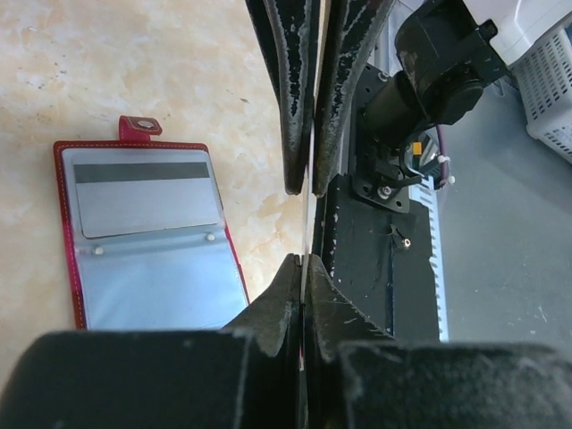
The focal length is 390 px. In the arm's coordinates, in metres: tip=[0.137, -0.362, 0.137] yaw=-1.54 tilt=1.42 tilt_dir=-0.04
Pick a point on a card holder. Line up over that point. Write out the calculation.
Card holder: at (150, 254)
Where the gripper would land: (215, 335)
Error right in the picture: about -0.049 m
Error up in the picture: about 0.043 m
Picture right, in the arm's axes = (cos(yaw), sin(yaw)) = (cos(-1.54), sin(-1.54)) = (0.031, -1.000)
Picture up, in the arm's axes = (-sin(yaw), cos(yaw)) = (1.000, 0.031)
Move = error right * picture right + error up * picture up = -0.049 * (0.031, -1.000) + 0.043 * (1.000, 0.031) = (0.041, 0.050) m
Goal = tip + move = (0.137, -0.362) + (0.041, 0.050) = (0.178, -0.312) m
Length of the move = sqrt(0.041^2 + 0.050^2) = 0.065 m
Lined up before the move (within 0.02 m)? 0.065 >= 0.02, so no
